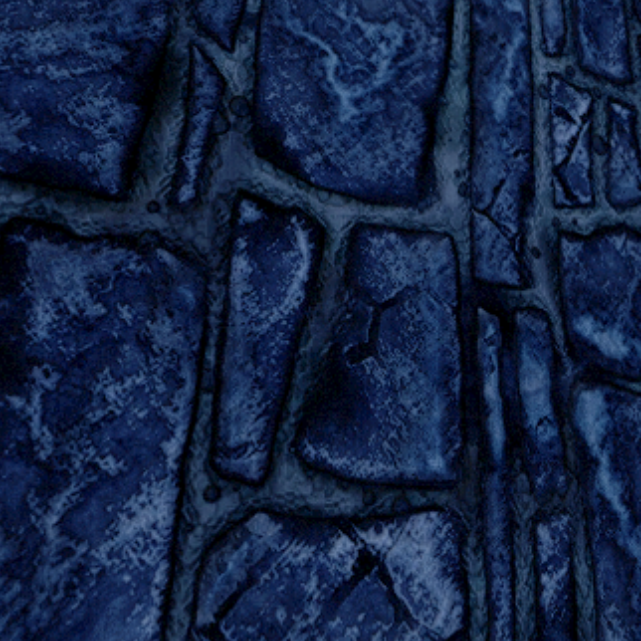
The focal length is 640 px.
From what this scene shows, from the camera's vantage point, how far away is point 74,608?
43.6 inches

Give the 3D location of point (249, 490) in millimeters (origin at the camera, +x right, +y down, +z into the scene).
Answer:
(-135, 303, 1273)

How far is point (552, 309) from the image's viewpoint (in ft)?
5.74

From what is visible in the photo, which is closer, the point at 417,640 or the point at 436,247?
the point at 417,640

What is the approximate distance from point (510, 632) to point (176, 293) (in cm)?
102

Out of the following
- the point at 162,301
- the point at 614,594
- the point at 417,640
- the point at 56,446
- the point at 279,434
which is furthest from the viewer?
the point at 614,594

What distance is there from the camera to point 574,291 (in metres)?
1.80

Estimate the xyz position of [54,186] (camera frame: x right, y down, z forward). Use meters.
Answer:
(-0.50, -0.25, 1.15)

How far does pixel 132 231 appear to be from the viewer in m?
1.21

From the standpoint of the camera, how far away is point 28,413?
3.60 ft

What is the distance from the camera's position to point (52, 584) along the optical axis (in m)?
1.09

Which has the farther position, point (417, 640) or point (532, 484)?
point (532, 484)

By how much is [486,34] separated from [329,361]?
113 centimetres

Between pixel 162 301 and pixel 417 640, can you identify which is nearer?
pixel 162 301

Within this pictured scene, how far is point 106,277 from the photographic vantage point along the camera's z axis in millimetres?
1179

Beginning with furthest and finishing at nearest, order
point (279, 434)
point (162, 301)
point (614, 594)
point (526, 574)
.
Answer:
point (614, 594), point (526, 574), point (279, 434), point (162, 301)

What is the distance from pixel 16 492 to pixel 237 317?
0.48m

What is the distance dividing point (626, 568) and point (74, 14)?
1816 millimetres

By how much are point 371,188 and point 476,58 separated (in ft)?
2.00

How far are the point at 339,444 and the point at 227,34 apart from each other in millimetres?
933

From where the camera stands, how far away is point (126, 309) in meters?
1.19

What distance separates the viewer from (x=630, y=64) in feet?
7.01

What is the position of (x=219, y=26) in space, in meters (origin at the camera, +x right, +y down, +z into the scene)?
(-0.23, -0.68, 1.36)
